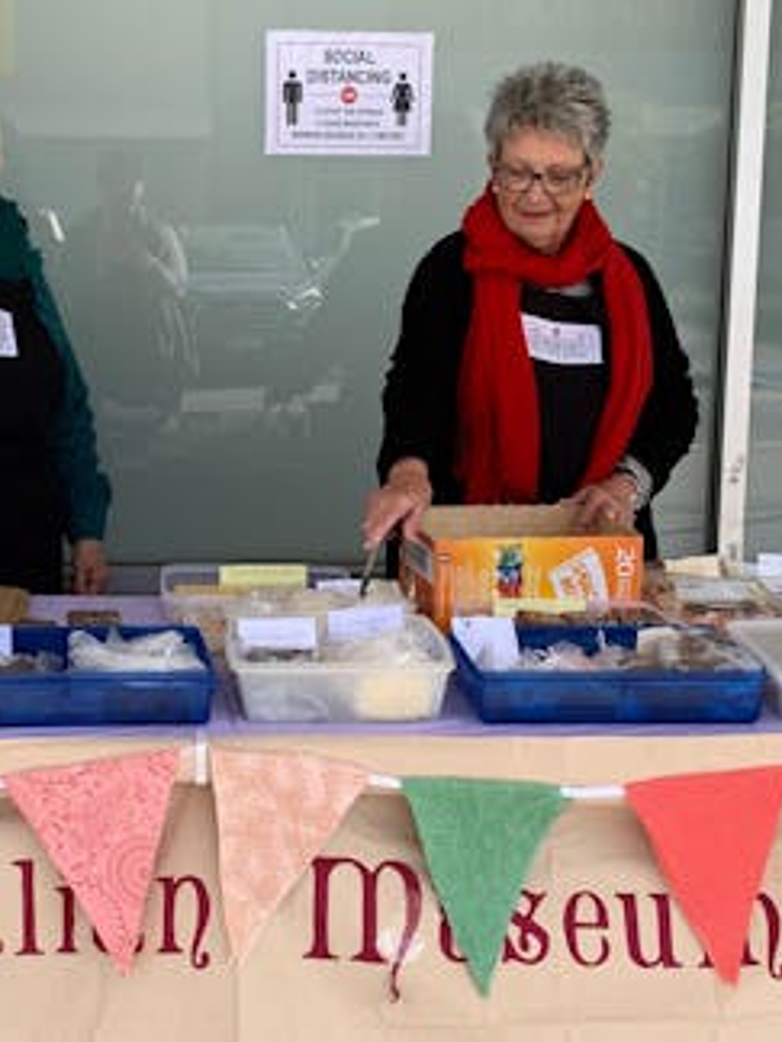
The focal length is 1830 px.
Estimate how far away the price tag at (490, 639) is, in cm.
239.2
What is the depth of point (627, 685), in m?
2.28
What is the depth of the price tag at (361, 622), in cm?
241.8
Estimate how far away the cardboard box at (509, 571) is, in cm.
261.9
